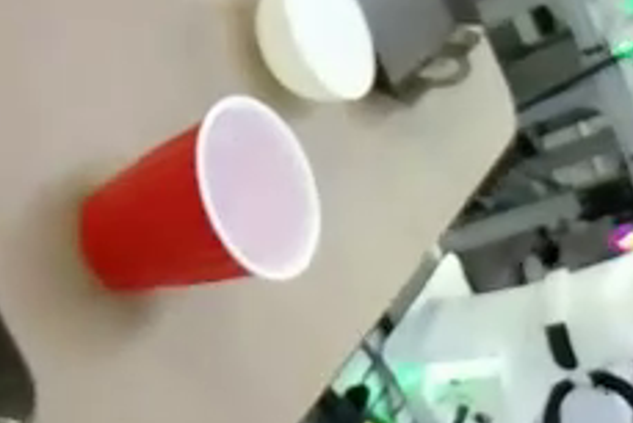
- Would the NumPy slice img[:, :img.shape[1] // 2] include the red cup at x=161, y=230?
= yes
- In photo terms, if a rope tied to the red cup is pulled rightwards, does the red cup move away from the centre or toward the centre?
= toward the centre
